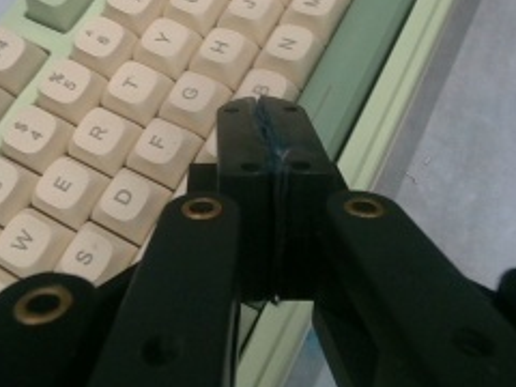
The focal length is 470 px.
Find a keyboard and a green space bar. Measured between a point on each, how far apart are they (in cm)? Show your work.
Keyboard: at (102, 72), depth ~ 15.0 cm
Green space bar: at (357, 50), depth ~ 14.3 cm
Offset in the image plane ~ 8.1 cm
Depth offset = 15.0 - 14.3 = 0.7 cm
Total distance = sqrt(offset in the image plane**2 + depth offset**2) = sqrt(8.1**2 + 0.7**2) = 8.1 cm
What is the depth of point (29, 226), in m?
0.130
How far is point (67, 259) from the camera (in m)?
0.125
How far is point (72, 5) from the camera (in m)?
0.160
